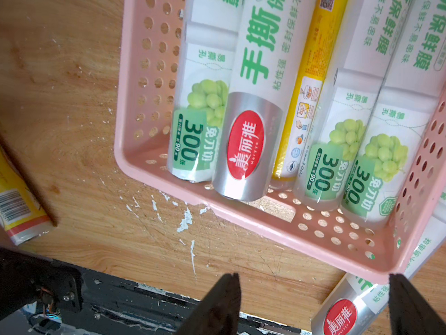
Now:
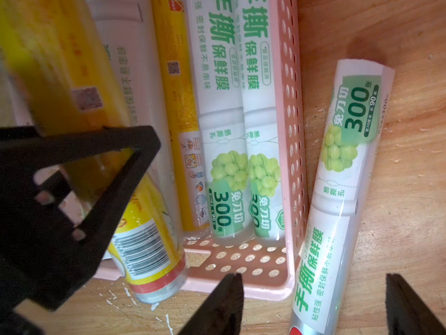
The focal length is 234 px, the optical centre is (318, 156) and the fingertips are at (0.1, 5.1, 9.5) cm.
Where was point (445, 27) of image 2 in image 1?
out of view
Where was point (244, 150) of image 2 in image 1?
[367, 122]
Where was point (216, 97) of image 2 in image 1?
[370, 58]
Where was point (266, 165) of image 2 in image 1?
[396, 150]
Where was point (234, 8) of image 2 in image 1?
out of view
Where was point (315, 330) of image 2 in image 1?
[369, 308]
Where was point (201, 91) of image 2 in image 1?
[356, 44]
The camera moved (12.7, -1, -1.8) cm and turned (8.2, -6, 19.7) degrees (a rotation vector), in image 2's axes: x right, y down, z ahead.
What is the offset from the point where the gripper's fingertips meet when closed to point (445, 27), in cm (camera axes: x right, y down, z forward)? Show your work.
In image 1: out of view, so can't triangulate
Depth by eye: about 20.1 cm
Right of the camera: about 10.9 cm
Down from the camera: about -10.3 cm
Offset = (right, down, depth) - fingertips = (10.9, -10.3, 20.1) - (0.1, 5.1, 9.5) = (10.8, -15.4, 10.6) cm
If I closed now, would that point be between the fingertips? no
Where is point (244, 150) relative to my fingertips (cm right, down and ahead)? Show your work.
In image 1: (367, 122)
Lens distortion: small
Without the rotation = (367, 122) rotated by (-8.2, 6, -19.7) degrees = (383, 136)
Disparity in x = 383 - 244 = 139 px
Pixels from centre = 383 - 318 = 65 px
Depth = (focal length * move right - pixels from centre * move ahead) / disparity = (234 * 12.7 - 65 * (-1.8)) / 139 = (2971.8 - (-117)) / 139 = 3088.8 / 139 = 22.2 cm
Right of the camera = (x - centre x) * depth / focal length = (244 - 318) * 22.2 / 234 = -7.0 cm
Down from the camera = (y - centre y) * depth / focal length = (150 - 156) * 22.2 / 234 = -0.6 cm
Offset = (right, down, depth) - fingertips = (-7.0, -0.6, 22.2) - (0.1, 5.1, 9.5) = (-7.1, -5.7, 12.7) cm
If I closed now, would that point be between the fingertips? no
